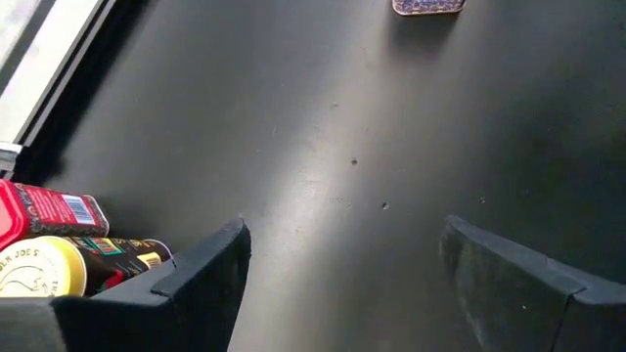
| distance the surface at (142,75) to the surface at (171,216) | 15.1 centimeters |
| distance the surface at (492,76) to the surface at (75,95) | 40.4 centimeters |
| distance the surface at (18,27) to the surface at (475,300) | 48.3 centimeters |
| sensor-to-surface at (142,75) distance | 32.0 centimeters |
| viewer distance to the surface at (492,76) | 28.0 centimeters |
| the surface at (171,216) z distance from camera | 28.6 centimeters |
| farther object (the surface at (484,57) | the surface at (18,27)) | the surface at (18,27) |
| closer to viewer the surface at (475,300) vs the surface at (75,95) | the surface at (475,300) |
